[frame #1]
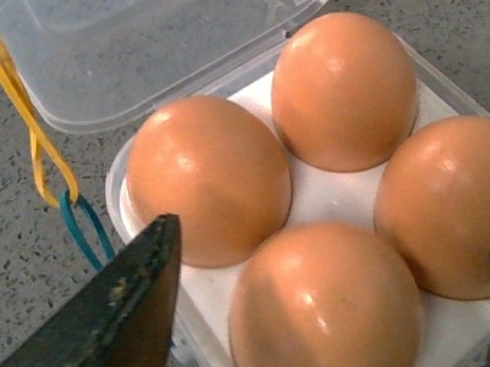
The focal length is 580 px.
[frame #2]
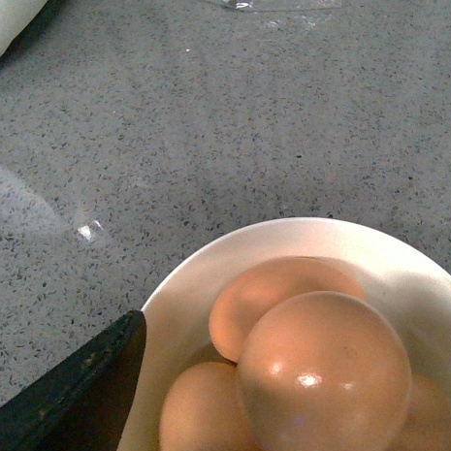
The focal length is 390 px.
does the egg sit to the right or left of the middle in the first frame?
Right

